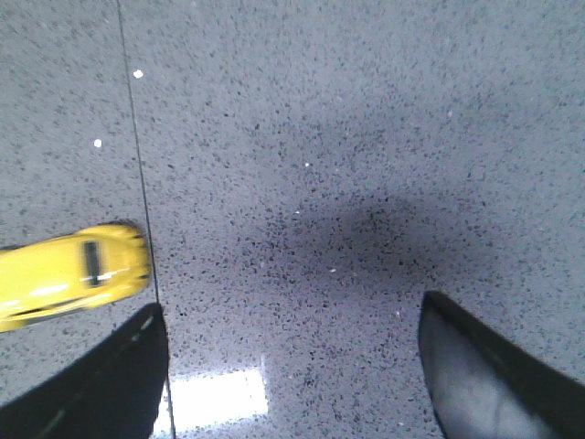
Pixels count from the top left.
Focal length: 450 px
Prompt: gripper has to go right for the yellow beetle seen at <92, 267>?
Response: No

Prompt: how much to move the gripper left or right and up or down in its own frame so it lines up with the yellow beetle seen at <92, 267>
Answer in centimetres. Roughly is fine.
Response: Left: 11 centimetres and down: 5 centimetres

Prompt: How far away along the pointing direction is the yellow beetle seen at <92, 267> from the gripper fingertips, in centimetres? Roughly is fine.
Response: Approximately 13 centimetres

